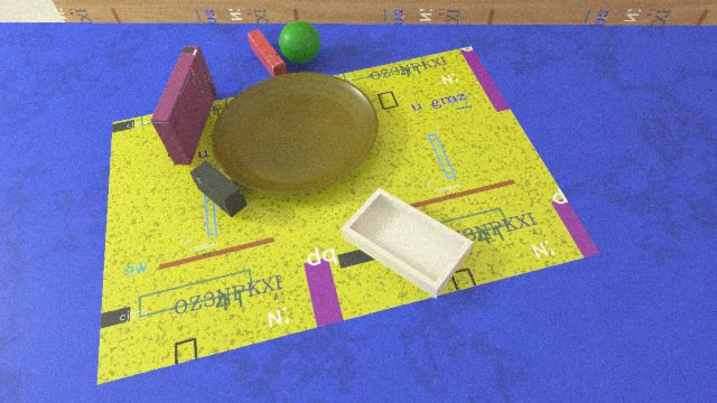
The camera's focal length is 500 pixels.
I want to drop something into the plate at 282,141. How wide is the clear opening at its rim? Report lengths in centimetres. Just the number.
17
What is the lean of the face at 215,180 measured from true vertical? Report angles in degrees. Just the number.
90
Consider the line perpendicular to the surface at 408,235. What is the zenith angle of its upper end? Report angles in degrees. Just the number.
0
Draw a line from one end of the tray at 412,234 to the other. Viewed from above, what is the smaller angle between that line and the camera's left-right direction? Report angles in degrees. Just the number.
38
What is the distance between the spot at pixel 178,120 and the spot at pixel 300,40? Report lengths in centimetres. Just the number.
17
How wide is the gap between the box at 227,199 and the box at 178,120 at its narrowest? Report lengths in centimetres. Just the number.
3
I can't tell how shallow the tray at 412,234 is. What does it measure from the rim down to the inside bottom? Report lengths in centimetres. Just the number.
1
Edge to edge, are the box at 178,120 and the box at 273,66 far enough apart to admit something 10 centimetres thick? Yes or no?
No.
